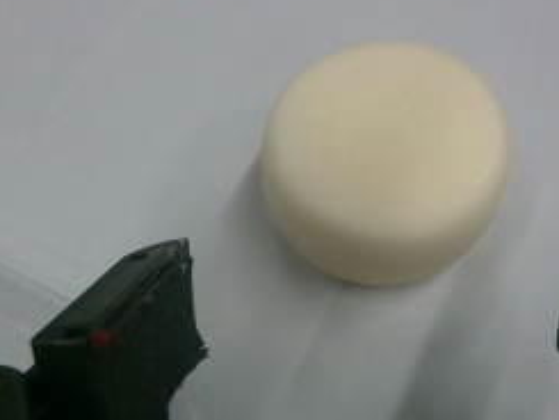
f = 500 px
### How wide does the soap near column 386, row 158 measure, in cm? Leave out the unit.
6.1

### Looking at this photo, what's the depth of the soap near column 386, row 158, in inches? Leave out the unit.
4.8

